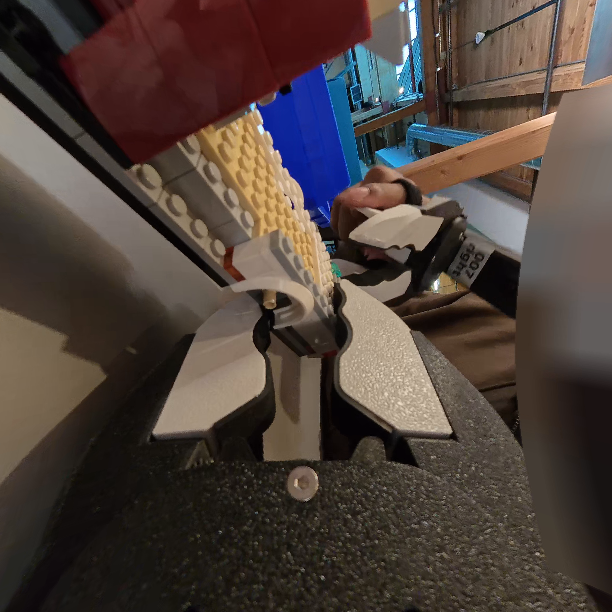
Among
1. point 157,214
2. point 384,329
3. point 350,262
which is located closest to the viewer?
point 157,214

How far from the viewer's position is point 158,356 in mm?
113

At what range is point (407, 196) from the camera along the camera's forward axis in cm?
19.5

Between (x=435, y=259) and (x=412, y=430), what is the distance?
201 mm

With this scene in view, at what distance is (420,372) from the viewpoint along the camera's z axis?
78 millimetres

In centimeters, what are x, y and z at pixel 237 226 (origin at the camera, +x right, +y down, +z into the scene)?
(-1.9, -2.2, 7.4)

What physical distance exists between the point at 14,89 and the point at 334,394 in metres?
0.087

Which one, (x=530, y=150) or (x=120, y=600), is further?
(x=530, y=150)

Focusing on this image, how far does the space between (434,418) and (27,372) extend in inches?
4.24

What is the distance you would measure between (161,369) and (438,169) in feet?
6.351

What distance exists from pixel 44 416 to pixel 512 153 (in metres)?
2.135

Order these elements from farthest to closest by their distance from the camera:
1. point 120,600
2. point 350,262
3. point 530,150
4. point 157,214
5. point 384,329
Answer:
point 530,150, point 350,262, point 384,329, point 157,214, point 120,600

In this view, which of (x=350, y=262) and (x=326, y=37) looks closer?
(x=326, y=37)

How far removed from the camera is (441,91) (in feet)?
15.931

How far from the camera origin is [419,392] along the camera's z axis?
0.237 feet

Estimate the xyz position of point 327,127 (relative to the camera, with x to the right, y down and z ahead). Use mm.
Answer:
(30, -245, 359)

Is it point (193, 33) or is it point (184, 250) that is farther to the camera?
point (184, 250)

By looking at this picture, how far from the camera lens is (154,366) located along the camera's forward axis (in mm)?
109

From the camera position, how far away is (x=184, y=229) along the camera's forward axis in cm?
6.5

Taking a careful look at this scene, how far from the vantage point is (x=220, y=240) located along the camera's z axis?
3.01 inches

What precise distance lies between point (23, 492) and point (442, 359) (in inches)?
4.63

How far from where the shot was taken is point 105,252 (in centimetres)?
10.0

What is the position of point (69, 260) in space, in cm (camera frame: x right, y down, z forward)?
(-7.9, -1.5, 8.7)
